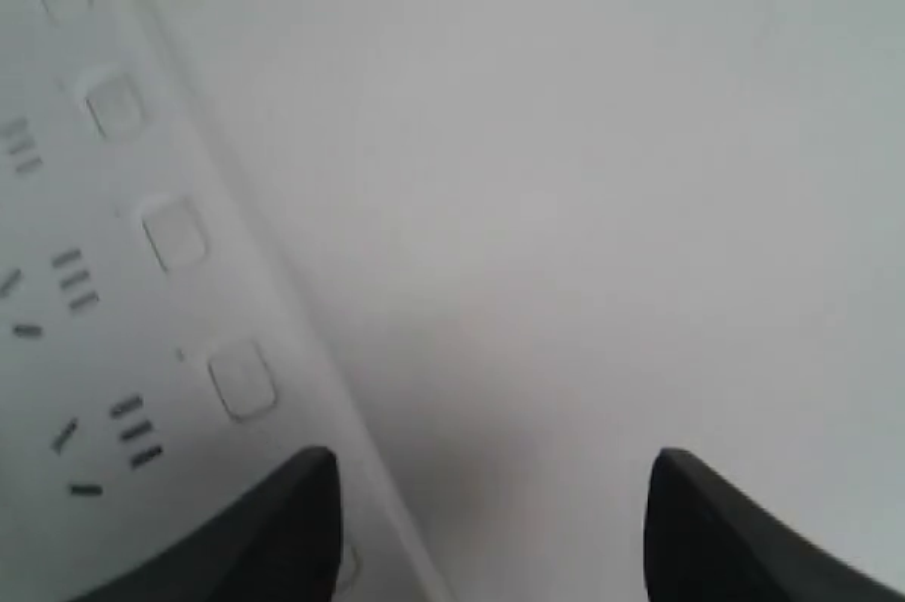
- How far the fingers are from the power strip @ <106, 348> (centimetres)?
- 10.2 centimetres.
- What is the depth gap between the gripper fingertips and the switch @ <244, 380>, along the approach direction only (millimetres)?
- 50 millimetres.
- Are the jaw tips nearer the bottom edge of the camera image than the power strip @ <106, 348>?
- Yes.
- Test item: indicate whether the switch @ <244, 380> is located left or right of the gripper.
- Left.
